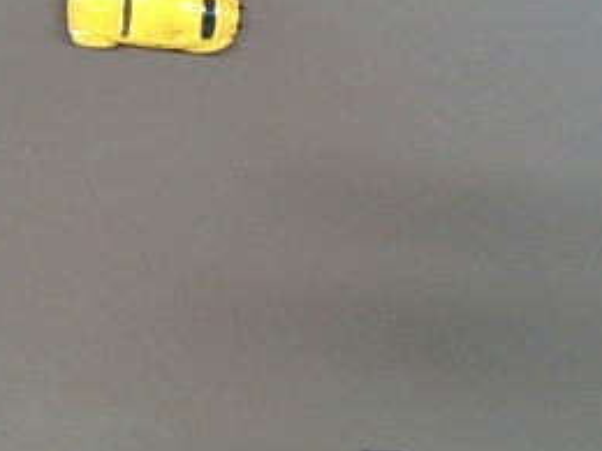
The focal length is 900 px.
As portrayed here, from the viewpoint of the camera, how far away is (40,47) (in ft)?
1.80

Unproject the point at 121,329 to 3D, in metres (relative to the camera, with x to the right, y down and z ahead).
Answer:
(-0.124, 0.072, 0.616)

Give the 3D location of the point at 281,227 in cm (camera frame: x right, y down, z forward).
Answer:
(-1.5, 0.1, 61.1)

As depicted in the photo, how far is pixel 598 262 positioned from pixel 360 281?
0.16 meters

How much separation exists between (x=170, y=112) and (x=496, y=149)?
0.22 meters

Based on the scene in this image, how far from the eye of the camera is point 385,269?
632mm

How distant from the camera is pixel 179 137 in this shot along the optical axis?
0.58 metres

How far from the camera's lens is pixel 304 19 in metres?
0.57

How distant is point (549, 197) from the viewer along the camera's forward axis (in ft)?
2.08

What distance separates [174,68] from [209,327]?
181 millimetres

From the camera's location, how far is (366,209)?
0.62 meters

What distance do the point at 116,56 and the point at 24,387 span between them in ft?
0.80

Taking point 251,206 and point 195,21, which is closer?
point 195,21

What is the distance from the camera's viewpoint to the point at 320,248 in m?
0.62

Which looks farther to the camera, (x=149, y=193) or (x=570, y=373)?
(x=570, y=373)

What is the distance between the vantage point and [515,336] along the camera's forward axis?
2.173ft

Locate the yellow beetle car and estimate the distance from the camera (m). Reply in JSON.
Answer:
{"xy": [151, 12], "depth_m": 0.518}

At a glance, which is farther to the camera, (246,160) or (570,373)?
(570,373)
